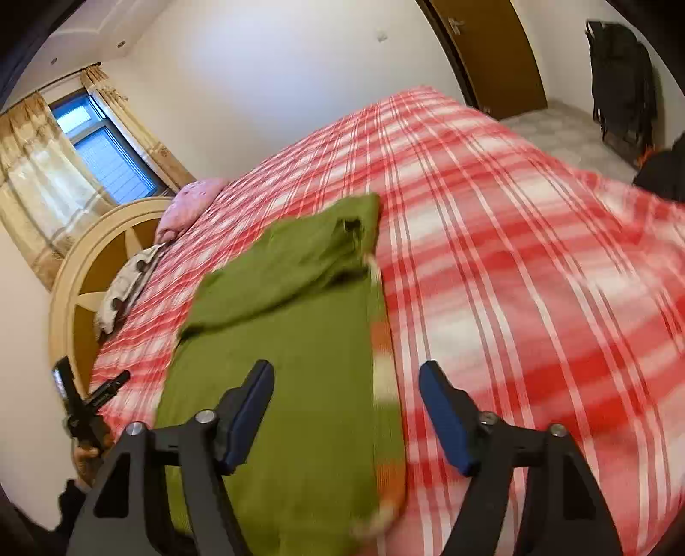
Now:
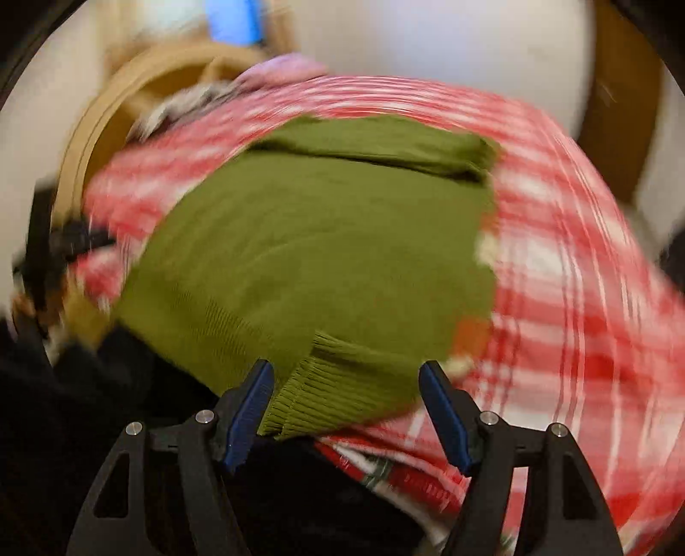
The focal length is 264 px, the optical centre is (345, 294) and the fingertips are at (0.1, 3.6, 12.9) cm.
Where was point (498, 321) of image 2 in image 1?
[416, 451]
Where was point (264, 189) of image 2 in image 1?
[201, 390]
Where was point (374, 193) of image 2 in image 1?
[277, 356]
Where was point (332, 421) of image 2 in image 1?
out of view
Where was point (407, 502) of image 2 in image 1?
out of view
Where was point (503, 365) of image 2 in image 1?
[434, 490]
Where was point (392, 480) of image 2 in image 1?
out of view
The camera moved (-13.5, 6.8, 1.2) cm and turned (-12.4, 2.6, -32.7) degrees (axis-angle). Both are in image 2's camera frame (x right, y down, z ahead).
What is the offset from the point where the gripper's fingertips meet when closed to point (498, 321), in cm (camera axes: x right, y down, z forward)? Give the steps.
Match in image 1: (416, 451)
Lens distortion: too large to triangulate
Depth ≈ 18.0 cm
Right of the camera ≈ 12.0 cm
Down from the camera ≈ 2.1 cm
Offset = (right, down, depth) − fingertips = (12.0, 2.1, 18.0) − (0.1, 3.6, 12.9) = (11.9, -1.5, 5.1) cm
If I closed now, would that point be between the fingertips? no
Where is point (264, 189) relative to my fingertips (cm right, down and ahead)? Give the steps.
Match in image 1: (201, 390)
Lens distortion: too large to triangulate
Depth ≈ 30.3 cm
Right of the camera ≈ -10.2 cm
Down from the camera ≈ -13.3 cm
Offset = (right, down, depth) − fingertips = (-10.2, -13.3, 30.3) − (0.1, 3.6, 12.9) = (-10.3, -16.9, 17.4) cm
If I closed now, would that point be between the fingertips? no
